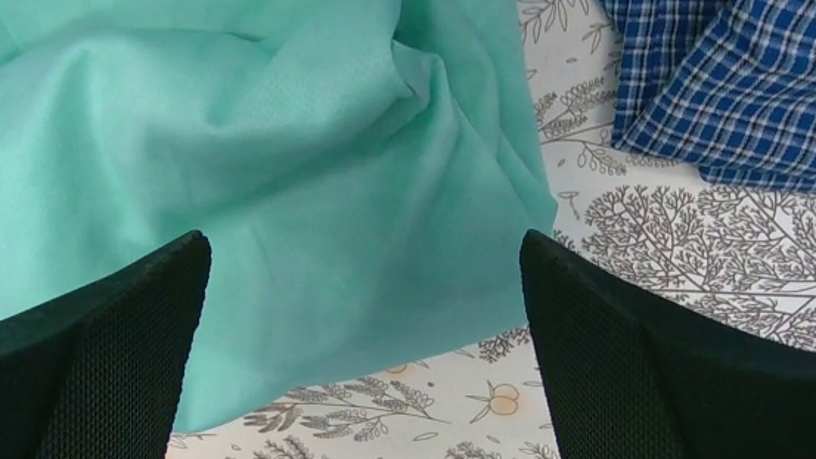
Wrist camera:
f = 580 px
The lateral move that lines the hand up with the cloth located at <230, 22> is 4.4 cm to the left.
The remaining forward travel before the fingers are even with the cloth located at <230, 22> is 7.6 cm.
